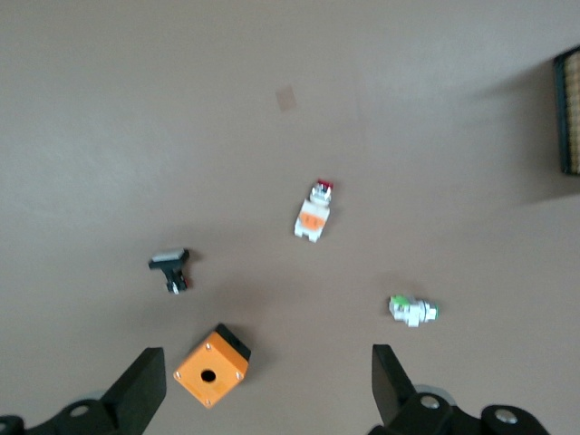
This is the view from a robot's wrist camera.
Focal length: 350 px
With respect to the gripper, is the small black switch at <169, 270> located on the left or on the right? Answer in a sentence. From the hand's current position, the small black switch at <169, 270> is to the left.
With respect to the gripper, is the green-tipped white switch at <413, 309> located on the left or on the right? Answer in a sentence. From the hand's current position, the green-tipped white switch at <413, 309> is to the right.
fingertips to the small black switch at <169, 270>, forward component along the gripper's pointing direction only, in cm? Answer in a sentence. In the pointing direction, the distance still to close between the jaws and the small black switch at <169, 270> is 33.3 cm.
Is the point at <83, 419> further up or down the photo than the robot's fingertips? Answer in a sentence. In the photo, the point at <83, 419> appears further down.
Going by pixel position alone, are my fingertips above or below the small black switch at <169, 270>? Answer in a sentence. In the frame, the fingertips are below the small black switch at <169, 270>.
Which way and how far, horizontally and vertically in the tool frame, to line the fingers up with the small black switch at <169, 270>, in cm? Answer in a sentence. Aligning the claw with the small black switch at <169, 270> in the gripper's frame takes 16.5 cm left and 3.7 cm down.
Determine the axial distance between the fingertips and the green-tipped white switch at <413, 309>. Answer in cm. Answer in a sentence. Looking down the gripper's axis, the fingertips are behind the green-tipped white switch at <413, 309> by 31.6 cm.
